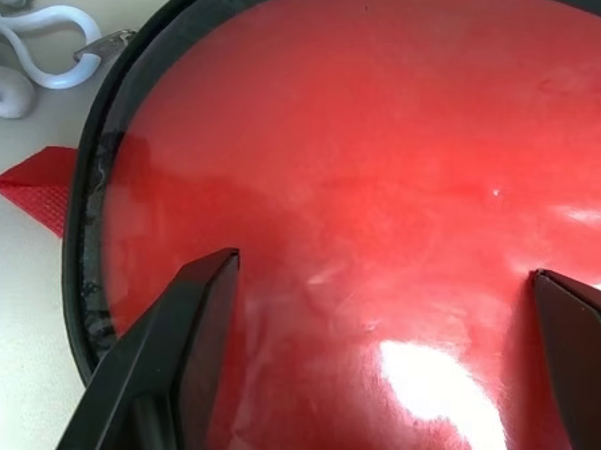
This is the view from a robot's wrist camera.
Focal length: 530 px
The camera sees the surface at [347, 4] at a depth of 6 in.
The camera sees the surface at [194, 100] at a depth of 6 in.
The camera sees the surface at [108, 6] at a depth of 7 in.
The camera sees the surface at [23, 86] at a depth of 7 in.
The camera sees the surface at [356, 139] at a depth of 5 in.
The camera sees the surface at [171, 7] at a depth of 6 in.
